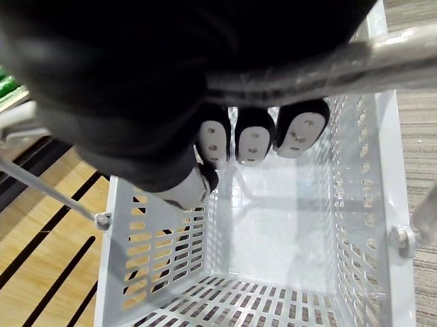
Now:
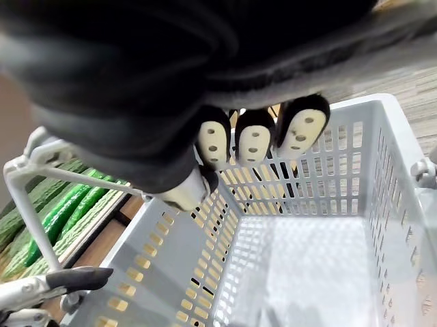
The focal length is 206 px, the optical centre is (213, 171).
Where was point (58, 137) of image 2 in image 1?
on the gripper
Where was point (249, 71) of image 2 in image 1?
on the gripper
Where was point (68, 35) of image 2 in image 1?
on the gripper
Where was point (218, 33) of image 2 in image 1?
on the gripper
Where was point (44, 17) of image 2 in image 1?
on the gripper
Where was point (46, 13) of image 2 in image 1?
on the gripper
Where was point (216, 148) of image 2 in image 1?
on the gripper
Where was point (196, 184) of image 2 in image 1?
on the gripper
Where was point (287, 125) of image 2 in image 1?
on the gripper
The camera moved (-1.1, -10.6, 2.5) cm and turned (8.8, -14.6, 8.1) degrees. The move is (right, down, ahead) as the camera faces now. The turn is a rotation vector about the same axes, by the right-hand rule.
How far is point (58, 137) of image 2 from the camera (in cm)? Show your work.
In image 1: it moves with the camera, so can't triangulate
Depth ≈ 5.9 cm
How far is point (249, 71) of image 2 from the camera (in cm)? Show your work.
In image 1: it moves with the camera, so can't triangulate
Depth ≈ 5.9 cm
